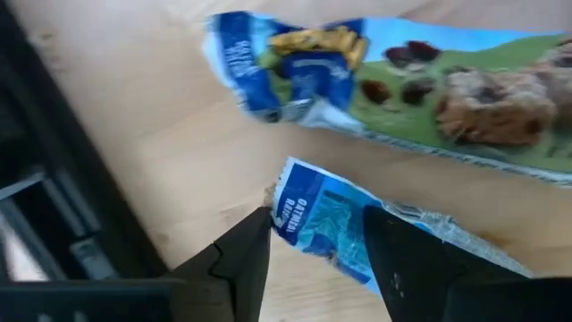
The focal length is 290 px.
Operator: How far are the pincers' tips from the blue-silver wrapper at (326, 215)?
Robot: 9 millimeters, roughly.
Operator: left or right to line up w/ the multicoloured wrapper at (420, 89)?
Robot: Right for the multicoloured wrapper at (420, 89).
